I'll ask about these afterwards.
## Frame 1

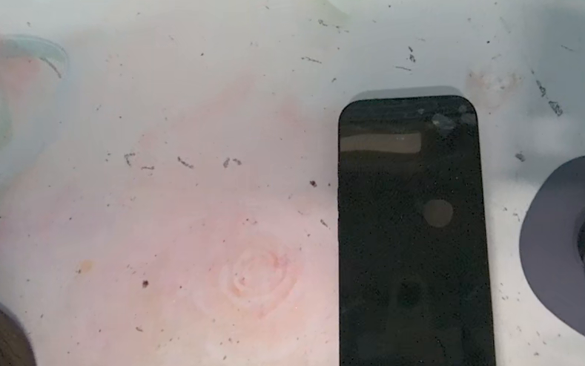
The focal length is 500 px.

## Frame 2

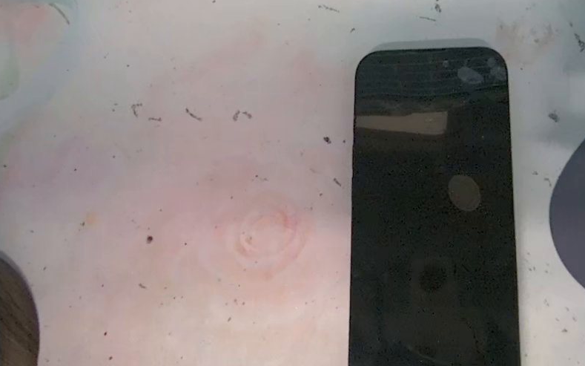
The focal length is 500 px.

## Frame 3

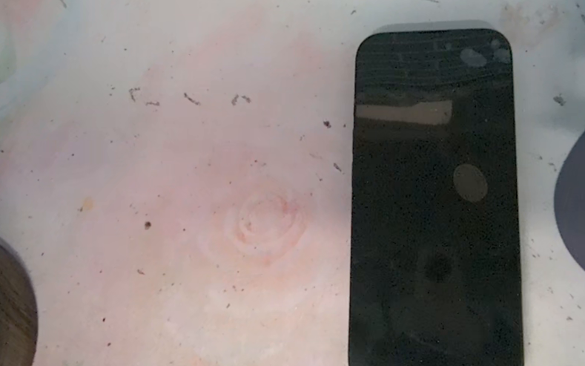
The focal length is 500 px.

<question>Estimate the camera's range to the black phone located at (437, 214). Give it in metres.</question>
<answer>Roughly 0.211 m.</answer>
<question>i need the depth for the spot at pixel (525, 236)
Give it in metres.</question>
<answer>Roughly 0.205 m.</answer>
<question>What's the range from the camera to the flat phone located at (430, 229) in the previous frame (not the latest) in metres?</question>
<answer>Roughly 0.216 m.</answer>
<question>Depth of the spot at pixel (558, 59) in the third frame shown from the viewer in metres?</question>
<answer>Roughly 0.214 m.</answer>
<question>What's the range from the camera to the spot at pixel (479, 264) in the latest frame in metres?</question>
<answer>Roughly 0.203 m.</answer>
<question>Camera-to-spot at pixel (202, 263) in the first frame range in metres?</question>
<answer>Roughly 0.267 m.</answer>
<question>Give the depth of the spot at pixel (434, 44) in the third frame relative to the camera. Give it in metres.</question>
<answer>Roughly 0.221 m.</answer>
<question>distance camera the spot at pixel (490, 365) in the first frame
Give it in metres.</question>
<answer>Roughly 0.220 m.</answer>
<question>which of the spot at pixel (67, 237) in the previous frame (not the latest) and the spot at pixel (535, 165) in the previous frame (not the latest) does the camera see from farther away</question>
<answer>The spot at pixel (67, 237) in the previous frame (not the latest).</answer>
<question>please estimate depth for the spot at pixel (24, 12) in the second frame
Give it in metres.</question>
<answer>Roughly 0.302 m.</answer>
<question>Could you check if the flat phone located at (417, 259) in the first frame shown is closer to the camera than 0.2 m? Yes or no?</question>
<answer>No.</answer>
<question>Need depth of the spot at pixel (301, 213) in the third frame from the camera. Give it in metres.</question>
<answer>Roughly 0.234 m.</answer>
